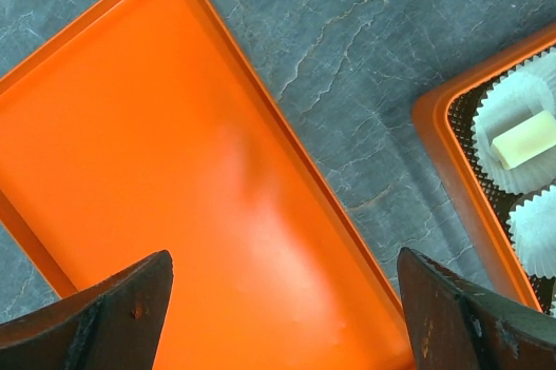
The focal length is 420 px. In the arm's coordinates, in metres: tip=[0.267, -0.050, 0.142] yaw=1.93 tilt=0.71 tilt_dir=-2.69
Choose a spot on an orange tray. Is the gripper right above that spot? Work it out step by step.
Orange tray: at (136, 139)
Going straight down, the gripper lands at: (302, 200)
Offset right in the picture ≈ -0.111 m
Offset up in the picture ≈ 0.041 m
Picture right, in the arm's axes = (cos(yaw), sin(yaw)) = (cos(1.93), sin(1.93)) = (-0.352, 0.936)
Picture up, in the arm's axes = (-sin(yaw), cos(yaw)) = (-0.936, -0.352)
Move = offset right × picture right + offset up × picture up = -0.111 × (-0.352, 0.936) + 0.041 × (-0.936, -0.352) = (0.001, -0.118) m
Target = tip + move = (0.267, -0.050) + (0.001, -0.118) = (0.268, -0.168) m
Length of the move = √(0.001² + (-0.118)²) = 0.118 m
Lined up (within 0.02 m)? 0.118 ≥ 0.02, so no
